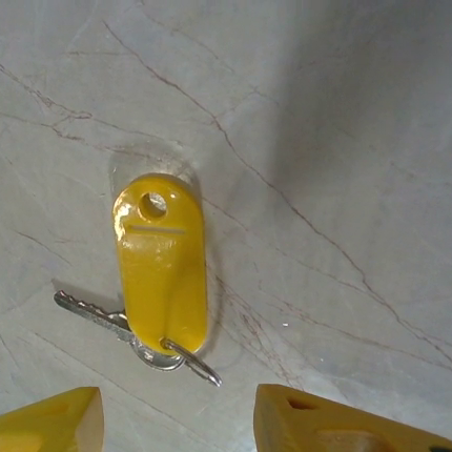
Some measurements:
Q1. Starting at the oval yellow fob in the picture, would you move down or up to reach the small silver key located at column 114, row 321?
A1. Down

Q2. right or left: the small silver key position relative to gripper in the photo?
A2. Left

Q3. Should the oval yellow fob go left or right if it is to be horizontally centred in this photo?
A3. Right

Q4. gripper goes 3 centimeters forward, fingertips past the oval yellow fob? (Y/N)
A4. Y

